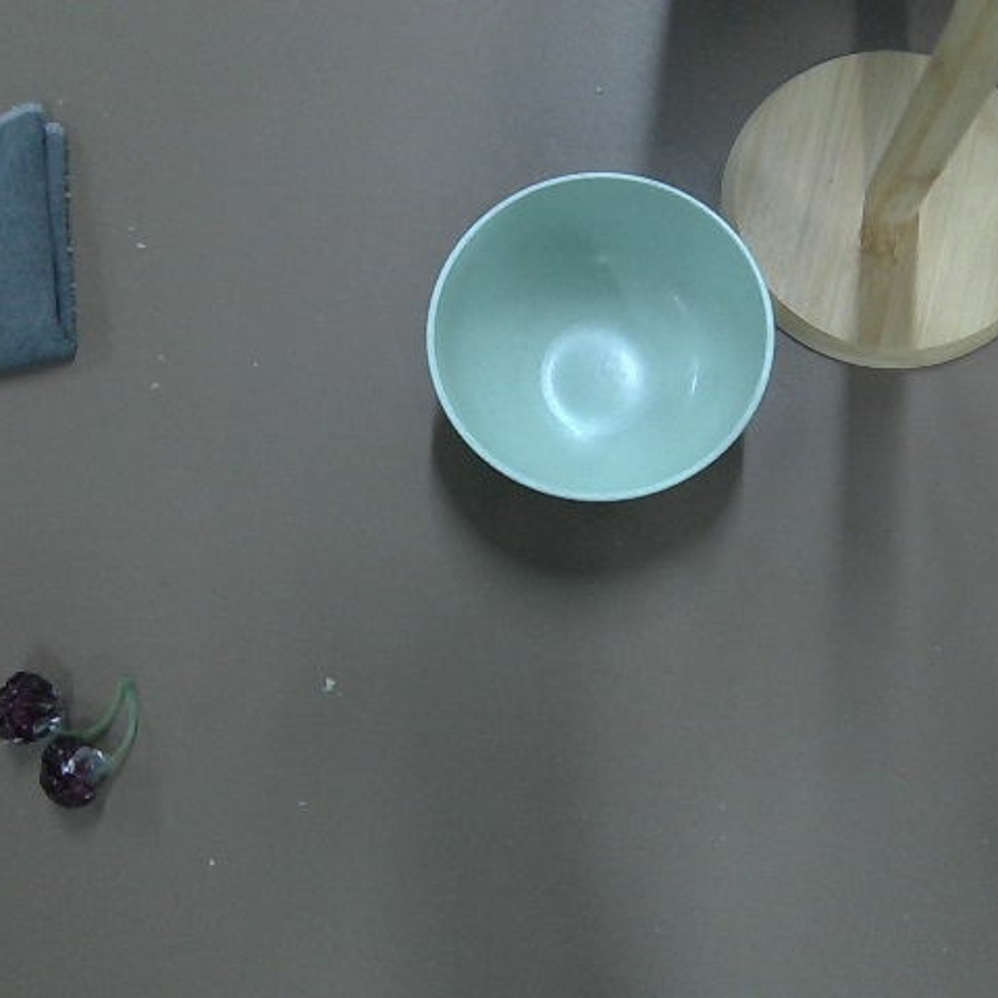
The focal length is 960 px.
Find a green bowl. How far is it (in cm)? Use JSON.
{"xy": [601, 323], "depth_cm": 42.0}
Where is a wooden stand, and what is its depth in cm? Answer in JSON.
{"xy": [893, 188], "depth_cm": 39.9}
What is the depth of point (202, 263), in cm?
44.0
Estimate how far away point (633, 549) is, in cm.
41.1
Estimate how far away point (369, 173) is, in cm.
44.7
